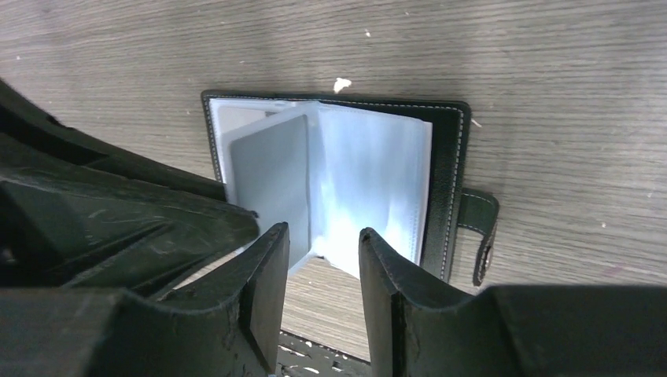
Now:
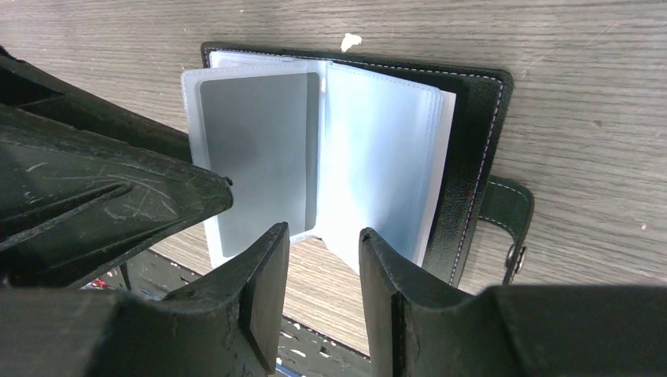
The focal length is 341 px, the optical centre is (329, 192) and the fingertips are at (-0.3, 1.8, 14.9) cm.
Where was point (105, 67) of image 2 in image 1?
[112, 115]
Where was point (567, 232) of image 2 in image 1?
[543, 235]
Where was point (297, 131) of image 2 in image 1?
[301, 165]
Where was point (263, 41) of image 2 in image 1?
[263, 87]
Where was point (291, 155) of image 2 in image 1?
[296, 186]
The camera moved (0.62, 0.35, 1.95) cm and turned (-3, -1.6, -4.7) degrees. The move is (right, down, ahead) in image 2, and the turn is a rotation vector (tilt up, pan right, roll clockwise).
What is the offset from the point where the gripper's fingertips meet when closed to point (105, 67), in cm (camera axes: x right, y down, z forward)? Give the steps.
In image 1: (112, 115)
Lens distortion: small
With the camera's turn undone = (112, 115) rotated by (3, 1.6, 4.7) degrees = (130, 80)
Parallax in x = 130 - 105 = 25 px
Pixels from centre = 130 - 329 = -199 px
Depth = (focal length · move right - pixels from centre · move ahead) / parallax = (341 · 0.62 - (-199) · 1.95) / 25 = (211.42 - (-388.05)) / 25 = 599.47 / 25 = 24.0 cm
Right of the camera ≈ -16.0 cm
Down from the camera ≈ -8.9 cm
From the fingertips = (right, down, depth) - fingertips = (-16.0, -8.9, 24.0) - (-0.3, 1.8, 14.9) = (-15.7, -10.7, 9.1) cm
Would the fingertips close on that exact spot? no
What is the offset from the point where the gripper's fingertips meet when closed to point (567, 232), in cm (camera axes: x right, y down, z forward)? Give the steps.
In image 1: (543, 235)
Lens distortion: small
With the camera's turn undone = (543, 235) rotated by (3, 1.6, 4.7) degrees = (551, 236)
Parallax in x = 551 - 567 = -16 px
Pixels from centre = 551 - 329 = 222 px
Depth = (focal length · move right - pixels from centre · move ahead) / parallax = (341 · 0.62 - 222 · 1.95) / (-16) = (211.42 - 432.9) / (-16) = -221.48 / (-16) = 13.8 cm
Right of the camera = (x - centre x) · depth / focal length = (567 - 329) · 13.8 / 341 = 9.6 cm
Down from the camera = (y - centre y) · depth / focal length = (232 - 192) · 13.8 / 341 = 1.6 cm
From the fingertips = (right, down, depth) - fingertips = (9.6, 1.6, 13.8) - (-0.3, 1.8, 14.9) = (9.9, -0.2, -1.1) cm
Would the fingertips close on that exact spot? no
